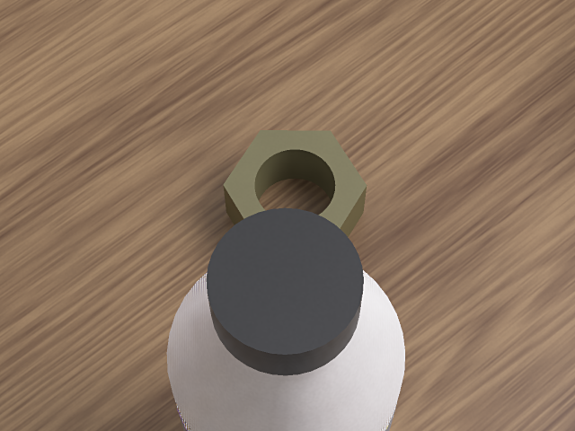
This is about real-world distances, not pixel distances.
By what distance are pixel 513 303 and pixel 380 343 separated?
134mm

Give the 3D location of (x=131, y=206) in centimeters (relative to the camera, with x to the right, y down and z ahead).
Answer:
(-5.1, -0.3, 39.9)

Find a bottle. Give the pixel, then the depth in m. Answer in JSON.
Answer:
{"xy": [286, 334], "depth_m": 0.229}

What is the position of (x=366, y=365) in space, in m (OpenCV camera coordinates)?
(0.016, 0.031, 0.255)

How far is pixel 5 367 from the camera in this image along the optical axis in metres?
0.376

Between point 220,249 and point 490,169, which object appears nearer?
point 220,249

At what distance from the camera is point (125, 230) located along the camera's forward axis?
39.5 cm

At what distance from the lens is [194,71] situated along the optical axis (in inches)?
16.55

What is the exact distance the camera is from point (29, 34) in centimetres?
42.7

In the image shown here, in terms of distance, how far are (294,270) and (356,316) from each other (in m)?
0.015

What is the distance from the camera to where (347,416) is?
0.841 ft

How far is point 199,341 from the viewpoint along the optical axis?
25.6 centimetres

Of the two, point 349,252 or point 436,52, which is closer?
point 349,252

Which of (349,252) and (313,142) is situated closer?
(349,252)

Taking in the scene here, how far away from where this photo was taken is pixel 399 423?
0.368 m

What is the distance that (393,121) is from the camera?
41.2 centimetres

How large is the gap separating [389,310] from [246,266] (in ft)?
0.164
